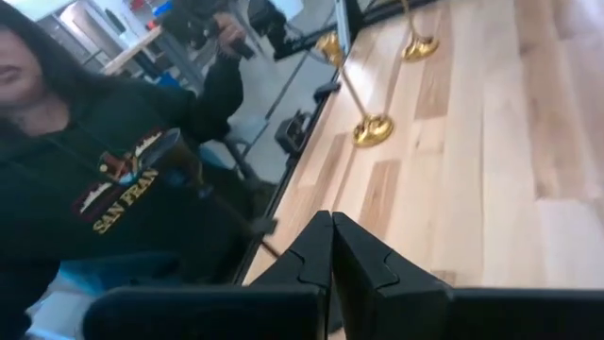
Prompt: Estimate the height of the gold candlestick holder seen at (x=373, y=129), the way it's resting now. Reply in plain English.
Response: As it sits, the gold candlestick holder seen at (x=373, y=129) is 153 millimetres tall.

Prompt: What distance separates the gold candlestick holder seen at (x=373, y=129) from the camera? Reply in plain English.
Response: The scene depth at the gold candlestick holder seen at (x=373, y=129) is 455 millimetres.

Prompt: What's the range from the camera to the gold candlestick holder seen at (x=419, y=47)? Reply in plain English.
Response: The estimated depth of the gold candlestick holder seen at (x=419, y=47) from the camera is 546 millimetres.

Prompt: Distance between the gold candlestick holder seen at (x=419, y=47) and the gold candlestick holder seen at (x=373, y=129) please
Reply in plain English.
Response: The real-world distance between the gold candlestick holder seen at (x=419, y=47) and the gold candlestick holder seen at (x=373, y=129) is approximately 211 millimetres.

